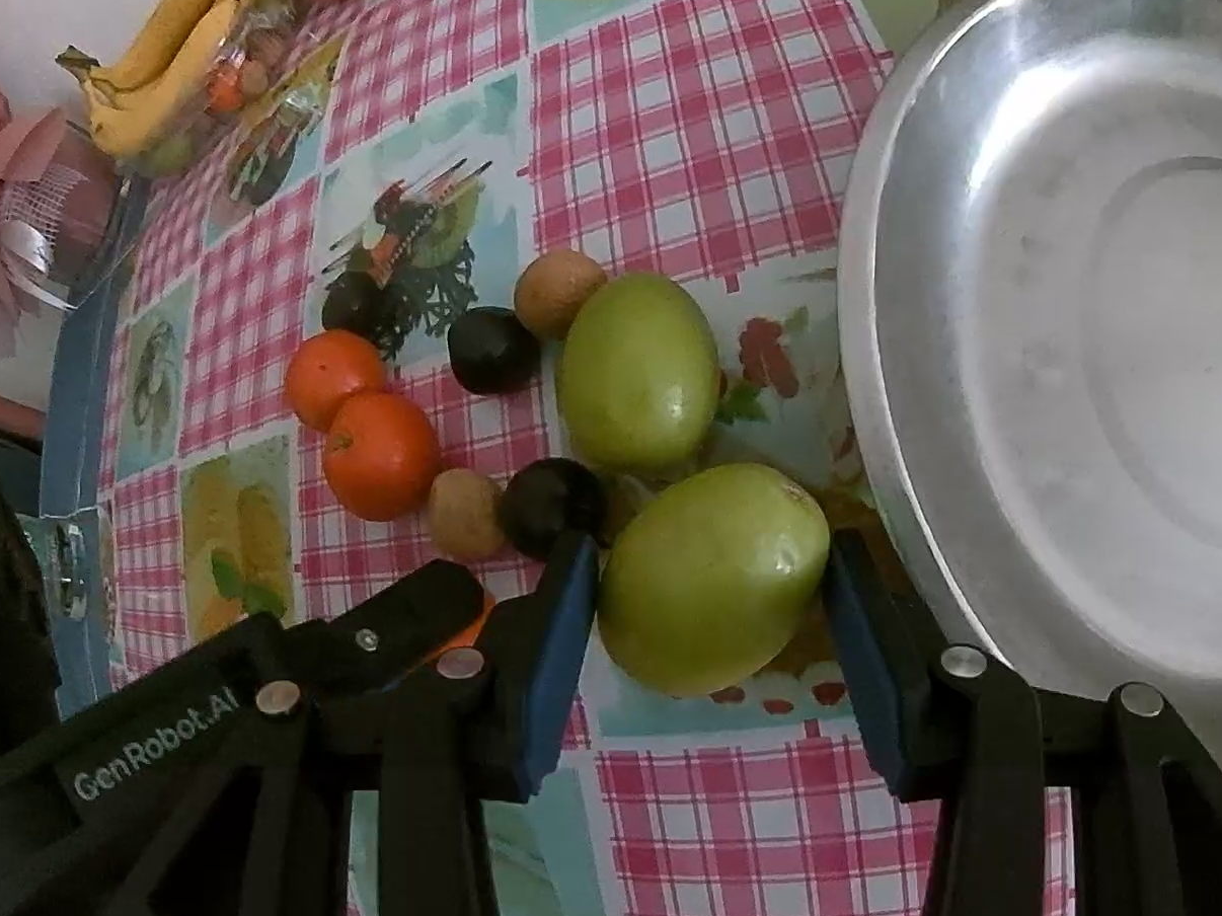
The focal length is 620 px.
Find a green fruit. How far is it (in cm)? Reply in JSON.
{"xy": [708, 579], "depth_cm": 10.5}
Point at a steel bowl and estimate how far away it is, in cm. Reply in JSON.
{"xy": [1181, 346], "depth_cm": 12.6}
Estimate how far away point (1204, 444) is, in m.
0.119
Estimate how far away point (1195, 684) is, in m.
0.101
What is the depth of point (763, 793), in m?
0.133
